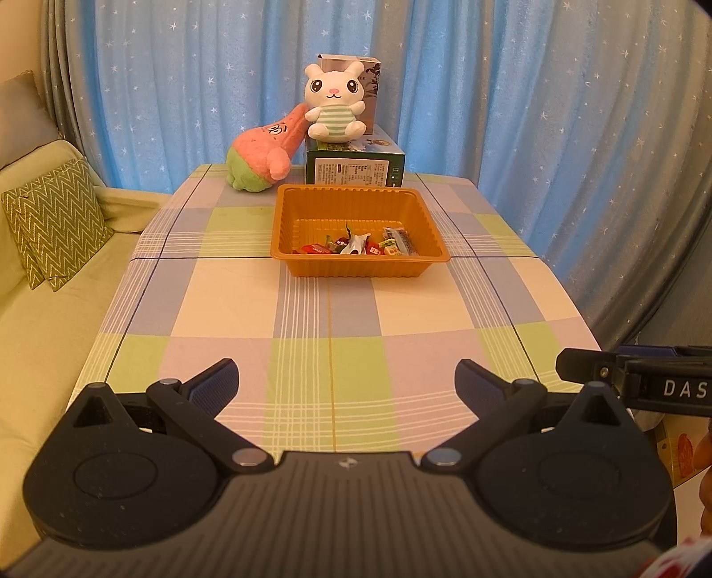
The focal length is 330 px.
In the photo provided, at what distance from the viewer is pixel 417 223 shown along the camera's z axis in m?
0.609

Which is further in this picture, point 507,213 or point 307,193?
point 507,213

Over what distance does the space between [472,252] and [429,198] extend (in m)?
0.223

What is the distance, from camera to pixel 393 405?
0.376 m

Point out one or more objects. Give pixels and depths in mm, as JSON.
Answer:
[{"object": "orange tray", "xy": [356, 265], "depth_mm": 512}, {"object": "green box", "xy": [354, 172], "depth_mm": 670}, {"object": "desk", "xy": [329, 320], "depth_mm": 470}, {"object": "pink plush", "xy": [263, 155], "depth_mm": 678}]

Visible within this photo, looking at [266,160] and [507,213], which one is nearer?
[266,160]

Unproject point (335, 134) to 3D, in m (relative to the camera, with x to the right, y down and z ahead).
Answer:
(-0.024, -0.300, 0.633)

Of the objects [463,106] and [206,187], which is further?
[463,106]

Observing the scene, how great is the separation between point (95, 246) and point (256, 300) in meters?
1.023

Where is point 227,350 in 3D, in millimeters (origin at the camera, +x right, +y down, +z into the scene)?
(-158, 91, 413)

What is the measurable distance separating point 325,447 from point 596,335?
1.422 metres

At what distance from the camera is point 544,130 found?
813 mm

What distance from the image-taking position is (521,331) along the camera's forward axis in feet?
1.572

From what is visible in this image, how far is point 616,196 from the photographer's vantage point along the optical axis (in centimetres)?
87.4

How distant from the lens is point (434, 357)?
437 millimetres

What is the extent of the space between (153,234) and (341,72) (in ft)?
1.677

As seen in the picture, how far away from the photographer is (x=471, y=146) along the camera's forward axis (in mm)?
878

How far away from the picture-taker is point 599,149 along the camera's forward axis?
31.69 inches
